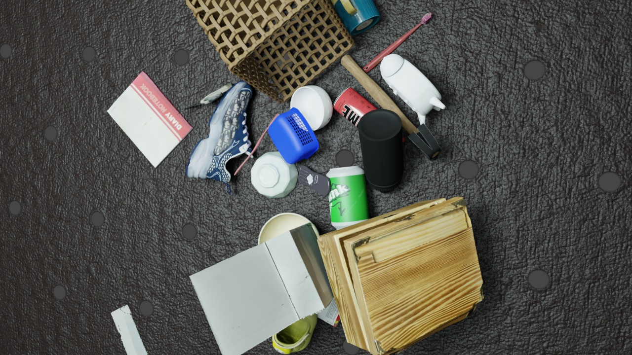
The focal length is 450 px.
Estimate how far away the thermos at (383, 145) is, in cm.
96.6
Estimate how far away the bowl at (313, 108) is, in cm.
104.6
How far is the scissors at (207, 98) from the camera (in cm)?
112.1
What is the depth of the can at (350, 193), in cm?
103.0
